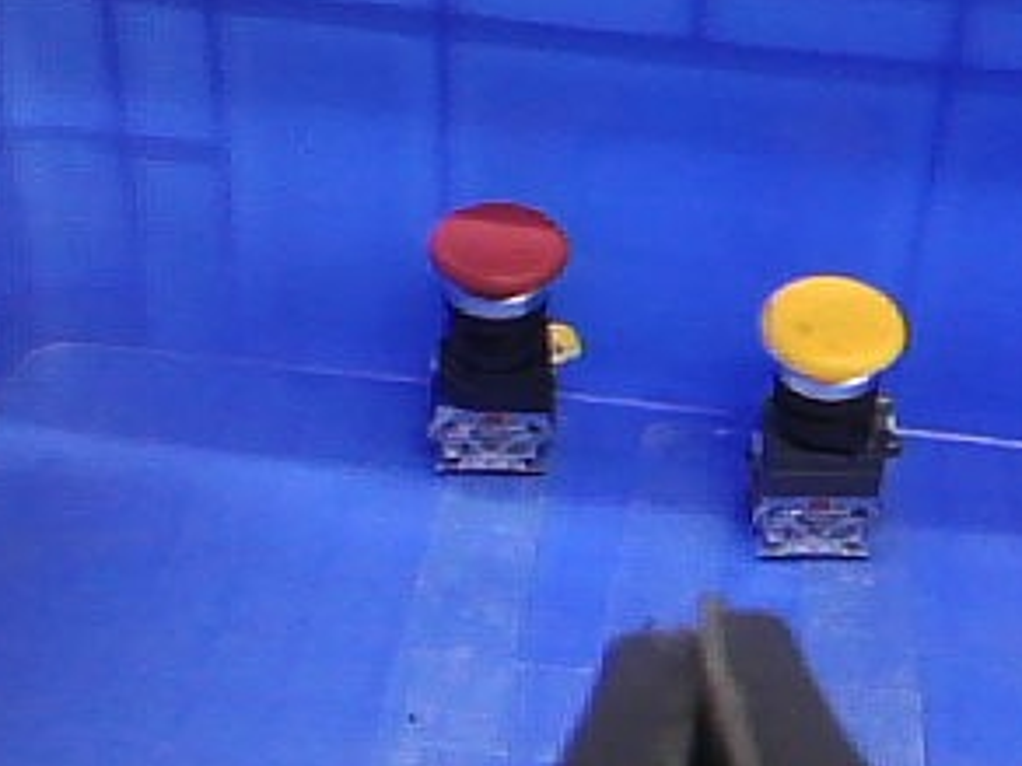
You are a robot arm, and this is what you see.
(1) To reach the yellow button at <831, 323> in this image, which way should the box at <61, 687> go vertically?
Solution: Up
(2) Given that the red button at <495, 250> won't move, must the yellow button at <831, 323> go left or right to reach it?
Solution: Left
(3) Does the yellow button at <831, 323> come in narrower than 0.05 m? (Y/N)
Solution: Y
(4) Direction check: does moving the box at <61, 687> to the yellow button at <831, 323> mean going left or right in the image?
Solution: Right
